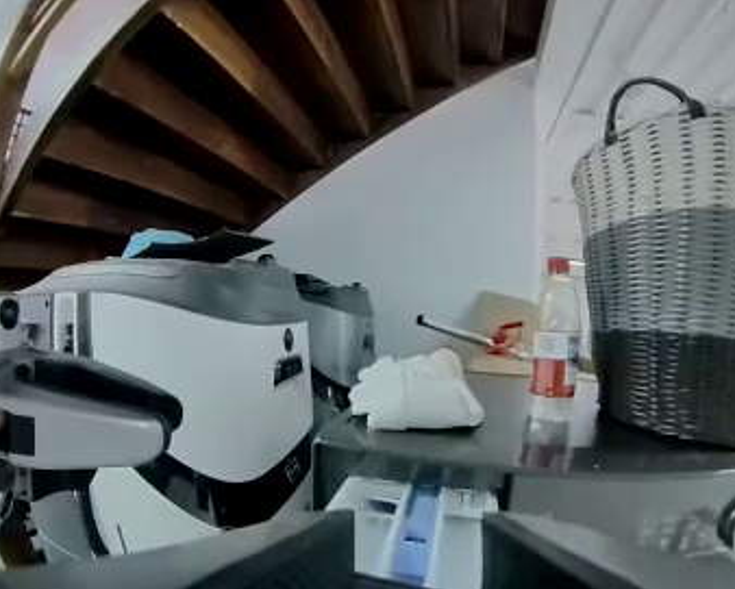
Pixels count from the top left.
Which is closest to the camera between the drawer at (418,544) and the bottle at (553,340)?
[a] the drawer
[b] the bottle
[a]
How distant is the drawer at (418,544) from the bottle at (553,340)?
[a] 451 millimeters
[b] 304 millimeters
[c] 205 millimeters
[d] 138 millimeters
[b]
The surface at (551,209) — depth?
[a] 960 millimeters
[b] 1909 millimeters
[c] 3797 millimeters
[c]
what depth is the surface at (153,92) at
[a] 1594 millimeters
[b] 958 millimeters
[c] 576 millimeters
[b]
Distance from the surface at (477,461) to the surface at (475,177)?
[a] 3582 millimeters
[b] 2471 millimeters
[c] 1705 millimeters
[c]
